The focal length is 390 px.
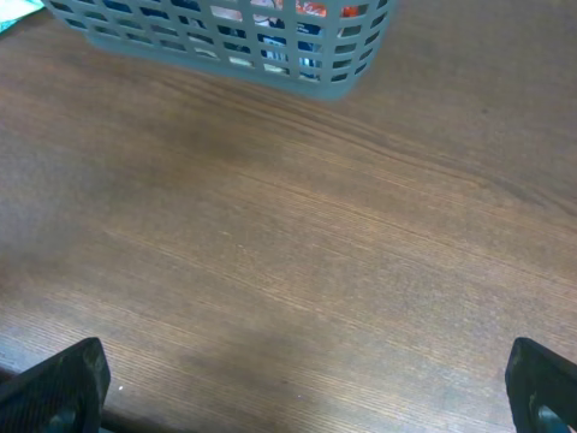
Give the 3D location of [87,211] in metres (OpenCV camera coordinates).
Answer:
(-0.203, -0.006, 0.403)

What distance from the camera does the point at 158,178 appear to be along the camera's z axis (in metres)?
0.412

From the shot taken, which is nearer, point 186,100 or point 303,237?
point 303,237

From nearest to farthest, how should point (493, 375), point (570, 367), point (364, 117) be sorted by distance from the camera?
point (570, 367) → point (493, 375) → point (364, 117)

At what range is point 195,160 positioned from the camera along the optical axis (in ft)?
1.367

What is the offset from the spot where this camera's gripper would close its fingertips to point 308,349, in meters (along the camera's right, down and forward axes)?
(0.014, 0.086, 0.260)

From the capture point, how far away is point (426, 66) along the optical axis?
0.444 meters

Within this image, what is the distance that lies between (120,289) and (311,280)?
182mm

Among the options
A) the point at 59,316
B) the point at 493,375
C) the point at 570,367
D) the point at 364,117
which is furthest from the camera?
the point at 364,117

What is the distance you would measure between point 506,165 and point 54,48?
1.738 ft

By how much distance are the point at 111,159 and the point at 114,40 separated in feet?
0.432

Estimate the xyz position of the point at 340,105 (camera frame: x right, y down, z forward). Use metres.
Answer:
(0.059, -0.124, 0.431)

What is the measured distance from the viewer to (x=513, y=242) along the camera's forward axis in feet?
1.239

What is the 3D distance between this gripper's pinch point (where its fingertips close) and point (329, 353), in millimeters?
275

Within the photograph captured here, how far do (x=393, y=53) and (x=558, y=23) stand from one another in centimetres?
21.4

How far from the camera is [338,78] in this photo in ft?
1.306

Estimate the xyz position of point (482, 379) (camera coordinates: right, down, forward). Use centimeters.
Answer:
(17.5, 14.7, 34.0)

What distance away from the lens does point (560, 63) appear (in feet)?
1.444

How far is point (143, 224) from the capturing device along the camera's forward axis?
15.63 inches

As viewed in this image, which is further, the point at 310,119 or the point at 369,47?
the point at 310,119

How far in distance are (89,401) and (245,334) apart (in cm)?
27.9

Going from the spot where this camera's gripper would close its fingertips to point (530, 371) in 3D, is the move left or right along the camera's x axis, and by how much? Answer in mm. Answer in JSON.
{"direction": "right", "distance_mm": 48}

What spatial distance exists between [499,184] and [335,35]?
230 mm

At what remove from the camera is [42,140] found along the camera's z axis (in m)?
0.430

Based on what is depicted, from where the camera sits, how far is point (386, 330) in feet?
1.171

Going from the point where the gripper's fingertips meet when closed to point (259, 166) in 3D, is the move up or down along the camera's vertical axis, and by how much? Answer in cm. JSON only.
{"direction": "up", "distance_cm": 8.7}

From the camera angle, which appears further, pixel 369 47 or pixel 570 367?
pixel 369 47
